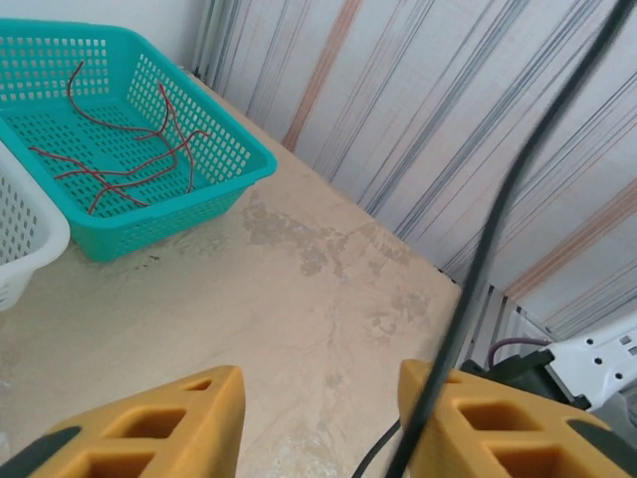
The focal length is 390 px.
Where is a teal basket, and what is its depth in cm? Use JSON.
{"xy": [115, 90], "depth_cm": 60.9}
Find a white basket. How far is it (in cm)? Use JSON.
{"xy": [34, 229], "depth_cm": 32.8}
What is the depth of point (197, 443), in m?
0.062
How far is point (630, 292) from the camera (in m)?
0.603
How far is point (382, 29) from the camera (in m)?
0.635
